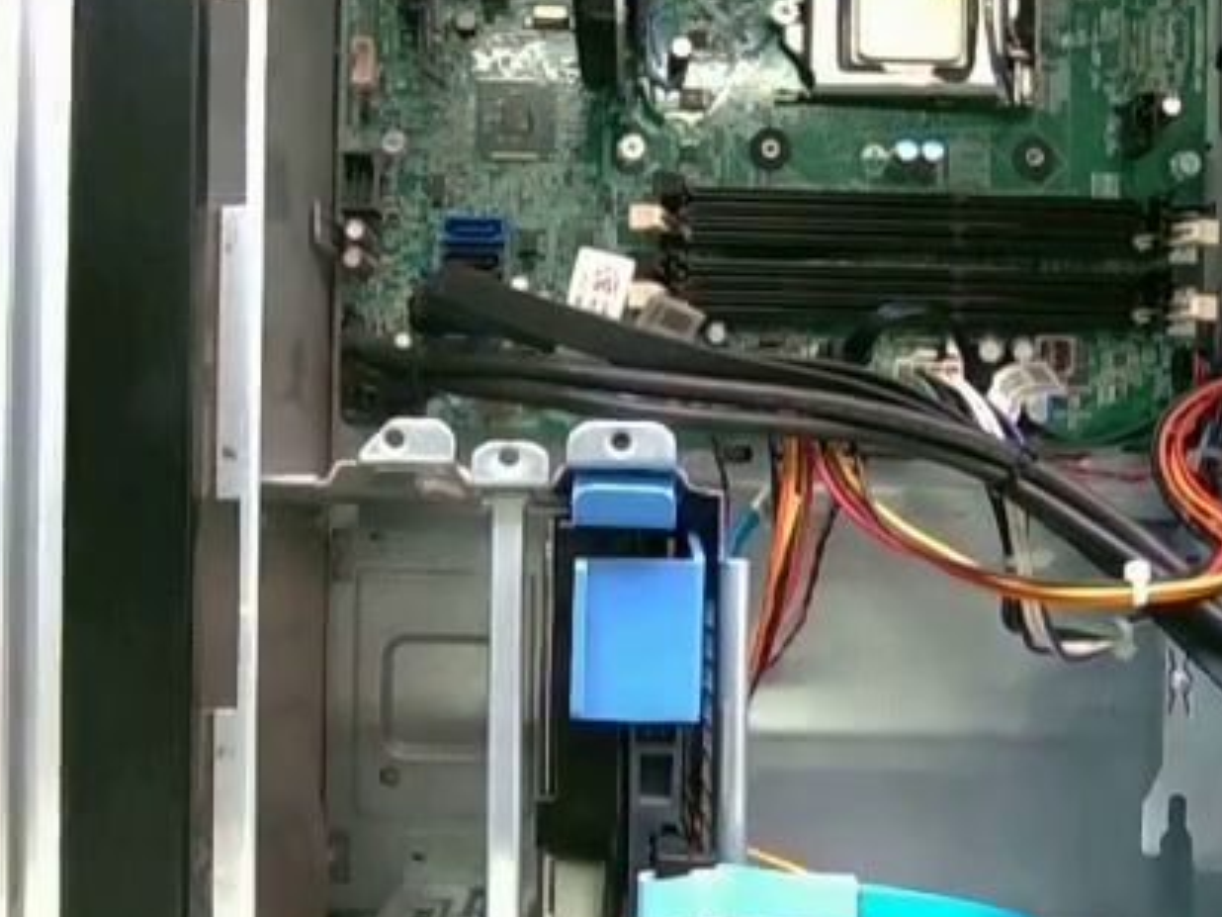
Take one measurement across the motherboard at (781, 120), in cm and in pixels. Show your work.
Actual span ≈ 24.4 cm
Opposite edges: (341, 112), (1204, 129)
Span in pixels = sqrt((1204 - 341)^2 + (129 - 112)^2) = 863 px
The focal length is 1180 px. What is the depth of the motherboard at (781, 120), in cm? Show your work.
Depth = focal length * actual span / span in pixels = 1180 * 24.4 / 863 = 33.4 cm
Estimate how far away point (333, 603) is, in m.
0.339
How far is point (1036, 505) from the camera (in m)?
0.269
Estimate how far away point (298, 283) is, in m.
0.277
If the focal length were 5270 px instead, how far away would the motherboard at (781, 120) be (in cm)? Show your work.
Depth = focal length * actual span / span in pixels = 5270 * 24.4 / 863 = 149.0 cm
